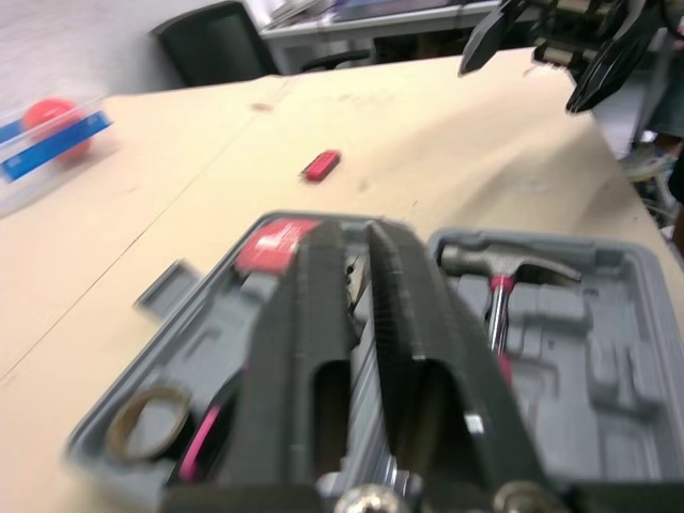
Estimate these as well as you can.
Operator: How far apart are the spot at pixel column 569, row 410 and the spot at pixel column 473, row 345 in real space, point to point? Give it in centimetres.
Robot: 15.3 centimetres.
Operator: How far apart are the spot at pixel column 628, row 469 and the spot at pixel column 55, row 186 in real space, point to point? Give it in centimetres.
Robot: 73.2 centimetres.
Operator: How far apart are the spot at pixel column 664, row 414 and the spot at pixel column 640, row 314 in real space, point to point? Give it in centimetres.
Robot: 5.6 centimetres.
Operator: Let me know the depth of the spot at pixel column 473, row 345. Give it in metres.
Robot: 0.065 metres.
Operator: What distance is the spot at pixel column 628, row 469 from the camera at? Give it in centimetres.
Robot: 15.6 centimetres.
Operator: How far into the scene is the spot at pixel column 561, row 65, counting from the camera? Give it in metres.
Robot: 0.292 metres.
